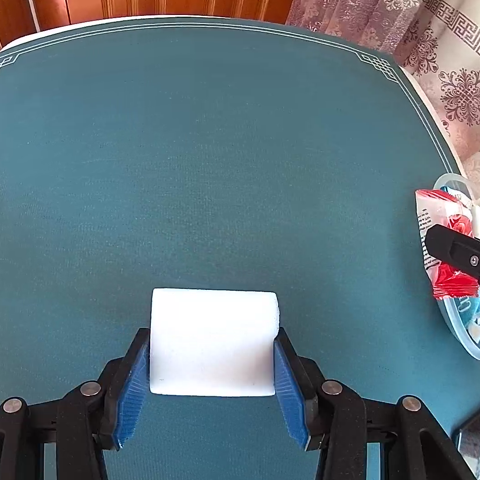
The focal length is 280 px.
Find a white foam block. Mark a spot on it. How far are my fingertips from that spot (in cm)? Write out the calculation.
Where the fingertips would meet: pixel (213, 333), depth ≈ 13.1 cm
White foam block: pixel (212, 340), depth ≈ 10.5 cm
Forward = object depth − fingertip depth = 10.5 − 13.1 = -2.6 cm
Right of the fingertips ≈ 0.0 cm
Down from the fingertips ≈ -0.4 cm
Total distance = √(forward² + right² + down²) = √((-2.6)² + 0.0² + (-0.4)²) = 2.6 cm
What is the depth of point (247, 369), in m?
0.10
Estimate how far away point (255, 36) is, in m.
0.30
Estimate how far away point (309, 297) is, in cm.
20.7
